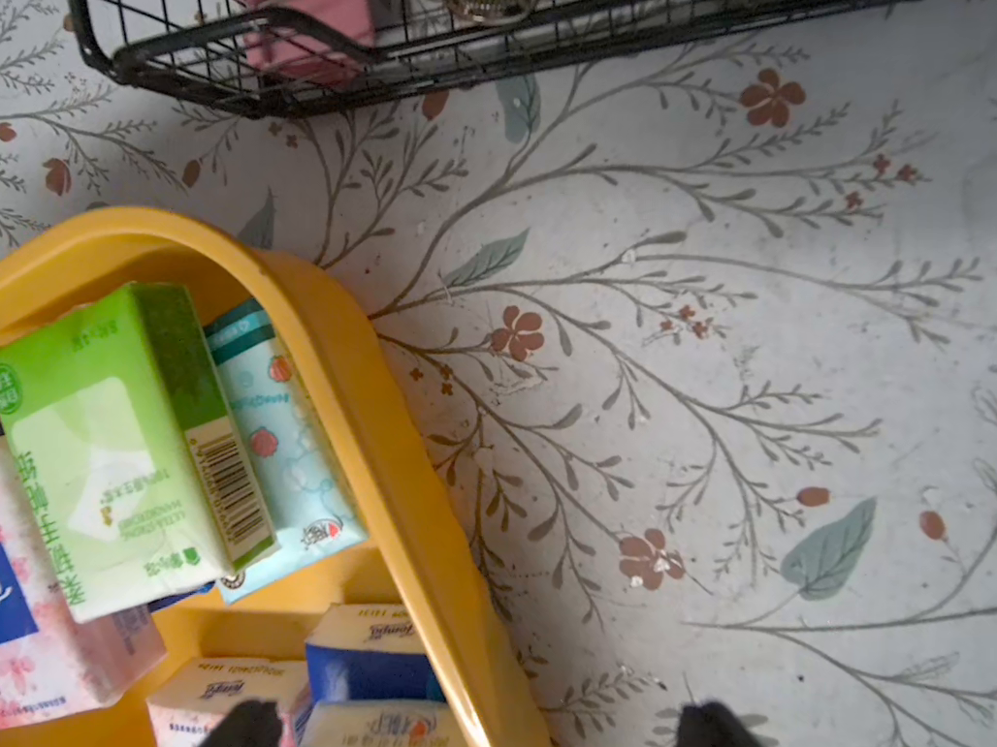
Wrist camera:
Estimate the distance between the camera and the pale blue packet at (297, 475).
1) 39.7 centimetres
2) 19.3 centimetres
2
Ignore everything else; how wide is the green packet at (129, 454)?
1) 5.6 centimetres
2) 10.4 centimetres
1
